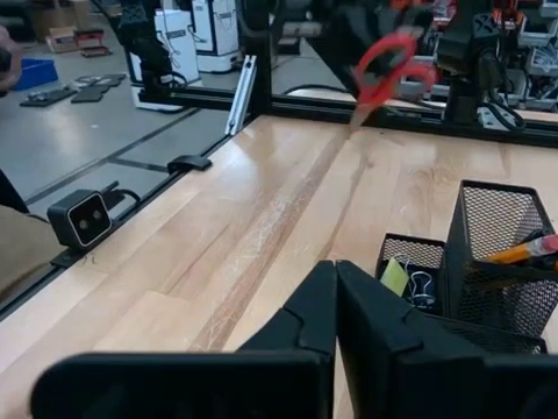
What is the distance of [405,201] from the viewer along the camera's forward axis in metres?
0.44

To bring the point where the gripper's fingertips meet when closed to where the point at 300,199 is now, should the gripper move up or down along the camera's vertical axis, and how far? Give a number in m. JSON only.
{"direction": "up", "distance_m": 0.031}

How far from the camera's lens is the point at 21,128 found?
3087mm

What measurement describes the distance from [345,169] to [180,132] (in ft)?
8.53

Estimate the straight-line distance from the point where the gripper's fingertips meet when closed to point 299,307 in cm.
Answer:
3.7

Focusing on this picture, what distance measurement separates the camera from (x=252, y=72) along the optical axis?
0.65 meters

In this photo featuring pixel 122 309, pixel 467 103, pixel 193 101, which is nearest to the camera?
pixel 122 309

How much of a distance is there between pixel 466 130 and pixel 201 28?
129.03 inches

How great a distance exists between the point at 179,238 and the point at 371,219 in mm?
208

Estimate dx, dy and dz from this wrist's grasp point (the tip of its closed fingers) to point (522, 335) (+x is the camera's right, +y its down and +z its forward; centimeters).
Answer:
(13.9, 6.1, 12.0)

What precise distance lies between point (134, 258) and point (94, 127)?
3.06 m

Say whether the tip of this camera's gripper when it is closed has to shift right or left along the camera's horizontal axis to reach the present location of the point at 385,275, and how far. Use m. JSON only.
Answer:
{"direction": "right", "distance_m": 0.069}

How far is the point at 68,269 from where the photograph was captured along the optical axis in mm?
362

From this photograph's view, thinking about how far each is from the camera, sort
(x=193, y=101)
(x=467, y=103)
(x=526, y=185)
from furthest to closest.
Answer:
(x=193, y=101), (x=467, y=103), (x=526, y=185)

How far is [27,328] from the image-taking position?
30.4 centimetres

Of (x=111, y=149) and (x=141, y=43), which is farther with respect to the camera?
(x=111, y=149)

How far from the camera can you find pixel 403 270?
31.1 centimetres

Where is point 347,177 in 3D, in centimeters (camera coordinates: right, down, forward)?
(9.1, -4.2, 49.4)

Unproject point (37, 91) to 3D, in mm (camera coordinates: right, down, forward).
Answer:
(-2387, -1170, 3797)

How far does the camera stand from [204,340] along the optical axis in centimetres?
28.6

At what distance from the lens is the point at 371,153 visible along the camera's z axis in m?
0.56

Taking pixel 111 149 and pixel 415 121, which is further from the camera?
pixel 111 149

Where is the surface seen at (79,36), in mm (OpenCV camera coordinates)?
(-2388, -2073, 4579)

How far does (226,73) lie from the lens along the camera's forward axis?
140.70 inches

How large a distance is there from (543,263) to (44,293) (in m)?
0.38

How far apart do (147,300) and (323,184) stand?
0.842 ft

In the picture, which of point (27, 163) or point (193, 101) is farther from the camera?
point (27, 163)
